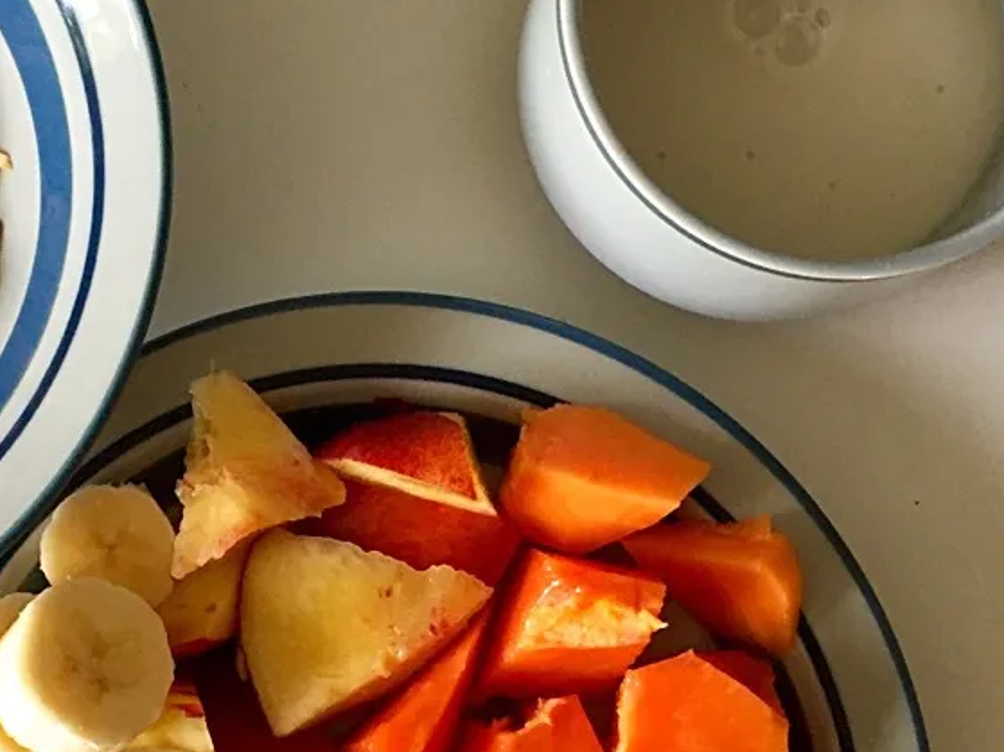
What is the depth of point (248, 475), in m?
0.36
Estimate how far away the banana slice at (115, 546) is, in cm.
36.2
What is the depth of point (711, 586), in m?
0.36
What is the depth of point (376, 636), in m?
0.36
